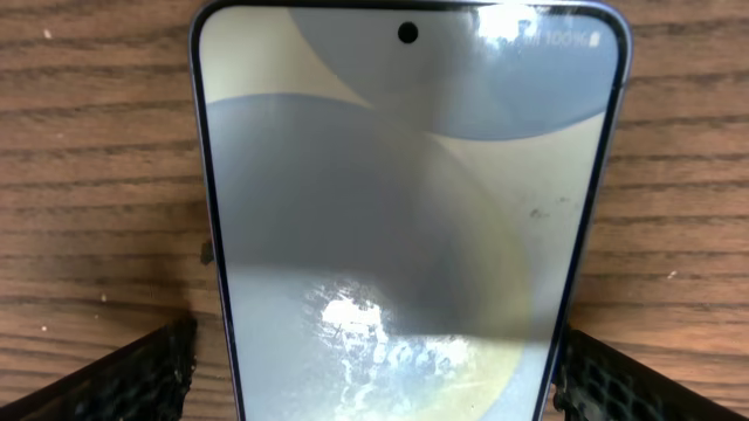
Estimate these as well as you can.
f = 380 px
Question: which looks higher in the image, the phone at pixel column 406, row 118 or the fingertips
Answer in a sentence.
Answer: In the image, the phone at pixel column 406, row 118 appears higher than the fingertips.

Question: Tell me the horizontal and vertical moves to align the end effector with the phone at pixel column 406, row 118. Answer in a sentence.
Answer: The offset is 0.7 centimetres to the right and 5.7 centimetres up.

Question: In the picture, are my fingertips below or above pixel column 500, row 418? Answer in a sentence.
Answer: In the picture, the fingertips are above pixel column 500, row 418.

